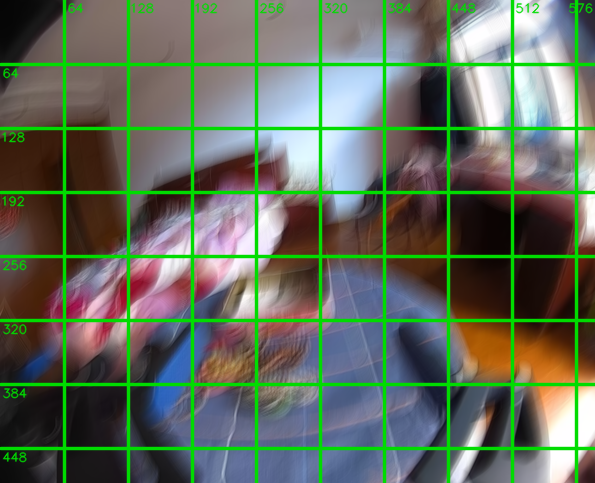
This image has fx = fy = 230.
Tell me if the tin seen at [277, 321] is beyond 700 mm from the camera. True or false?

False

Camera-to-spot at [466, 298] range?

1076 mm

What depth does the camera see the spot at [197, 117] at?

2259 mm

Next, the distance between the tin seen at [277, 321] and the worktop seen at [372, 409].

217 mm

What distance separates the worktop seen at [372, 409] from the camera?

215 mm

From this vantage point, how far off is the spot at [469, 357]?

754 mm

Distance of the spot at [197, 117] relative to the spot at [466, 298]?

3233 mm

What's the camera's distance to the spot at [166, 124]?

2300 mm

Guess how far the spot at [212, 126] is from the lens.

2301 mm

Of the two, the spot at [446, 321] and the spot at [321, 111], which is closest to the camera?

The spot at [446, 321]

